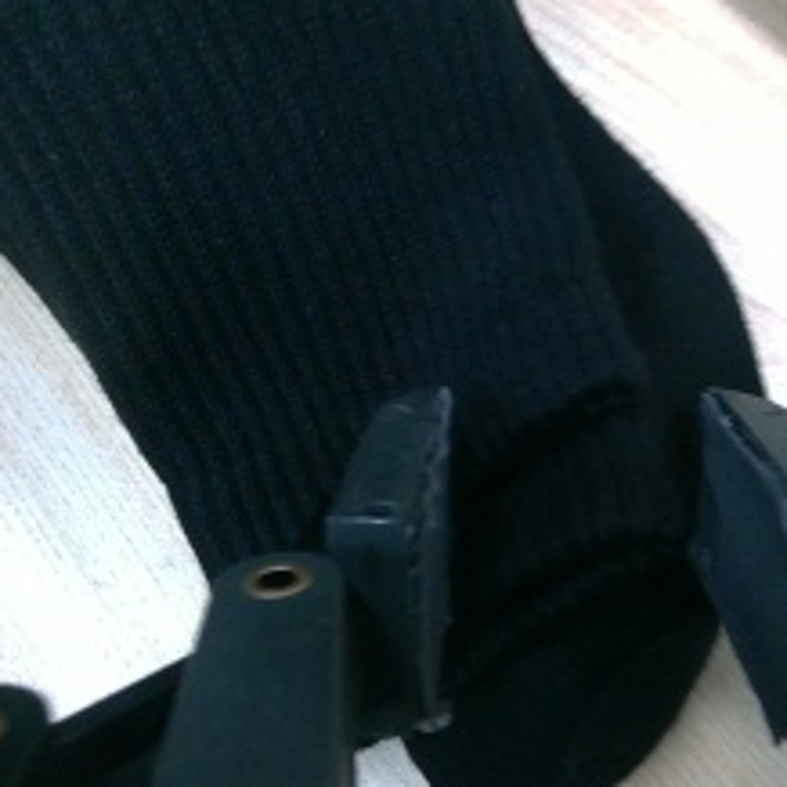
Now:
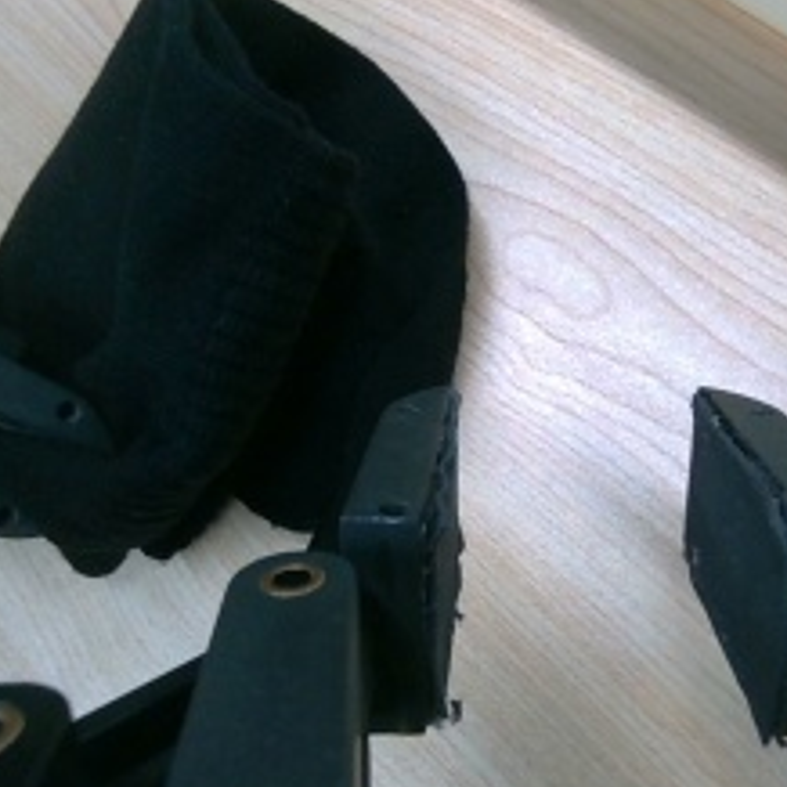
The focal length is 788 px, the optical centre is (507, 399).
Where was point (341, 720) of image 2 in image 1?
on the gripper
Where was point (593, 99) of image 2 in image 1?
out of view
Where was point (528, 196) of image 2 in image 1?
[782, 312]
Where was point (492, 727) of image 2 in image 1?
out of view
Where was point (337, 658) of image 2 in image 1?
on the gripper
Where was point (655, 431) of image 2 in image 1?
out of view
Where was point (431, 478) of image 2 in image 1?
on the gripper
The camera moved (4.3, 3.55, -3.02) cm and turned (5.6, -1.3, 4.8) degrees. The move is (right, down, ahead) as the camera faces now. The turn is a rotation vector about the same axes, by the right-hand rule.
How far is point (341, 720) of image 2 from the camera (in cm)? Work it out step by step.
Match in image 1: it moves with the camera, so can't triangulate
Depth ≈ 5.2 cm
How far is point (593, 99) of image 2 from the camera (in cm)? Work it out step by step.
Match in image 1: out of view, so can't triangulate
Depth ≈ 16.3 cm
